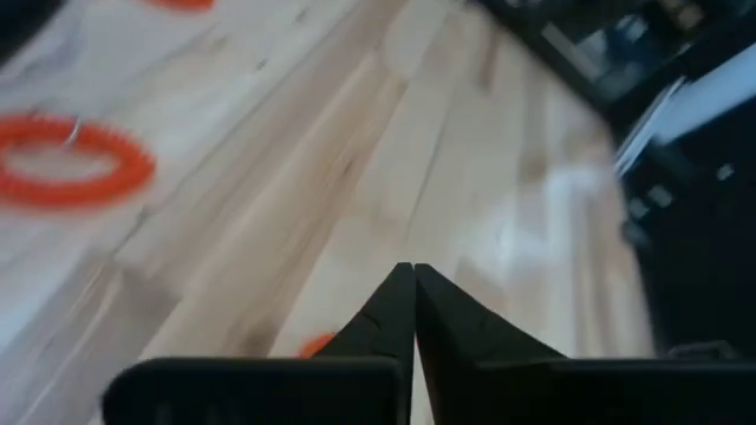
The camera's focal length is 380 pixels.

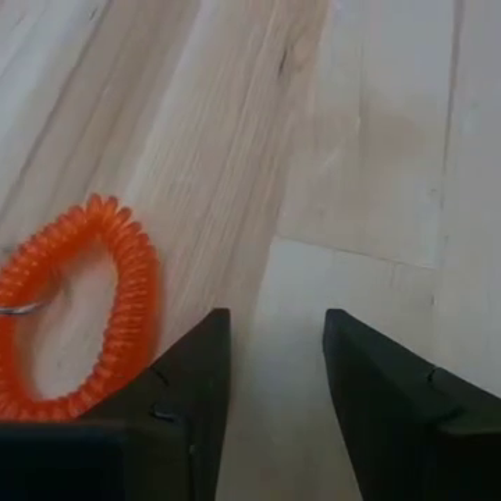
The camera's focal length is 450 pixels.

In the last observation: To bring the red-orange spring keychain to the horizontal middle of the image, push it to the right.
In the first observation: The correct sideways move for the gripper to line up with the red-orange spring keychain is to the left.
